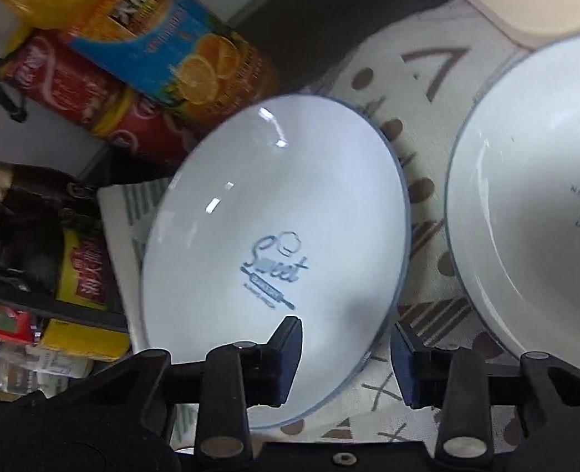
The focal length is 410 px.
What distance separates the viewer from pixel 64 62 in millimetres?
255

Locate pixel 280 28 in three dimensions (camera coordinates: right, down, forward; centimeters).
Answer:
(-1.2, -17.0, 30.8)

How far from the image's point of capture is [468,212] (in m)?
0.174

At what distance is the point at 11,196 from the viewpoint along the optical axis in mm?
275

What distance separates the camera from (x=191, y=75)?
0.260 metres

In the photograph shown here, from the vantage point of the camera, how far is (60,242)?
27.2 cm

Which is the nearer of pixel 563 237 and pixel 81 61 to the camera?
pixel 563 237

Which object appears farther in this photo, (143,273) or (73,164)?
(73,164)

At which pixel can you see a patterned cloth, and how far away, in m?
(421, 84), 0.231 m

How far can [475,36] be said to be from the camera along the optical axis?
0.714ft

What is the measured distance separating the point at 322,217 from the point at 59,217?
0.691 ft

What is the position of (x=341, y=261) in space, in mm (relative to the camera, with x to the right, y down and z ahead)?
(30, 15, 237)

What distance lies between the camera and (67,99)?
27.3cm

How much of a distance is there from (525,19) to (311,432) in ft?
0.872

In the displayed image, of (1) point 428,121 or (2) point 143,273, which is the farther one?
(2) point 143,273

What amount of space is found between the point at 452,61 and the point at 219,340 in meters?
0.236

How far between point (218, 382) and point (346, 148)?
0.174 meters

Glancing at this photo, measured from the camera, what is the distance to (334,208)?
0.815ft
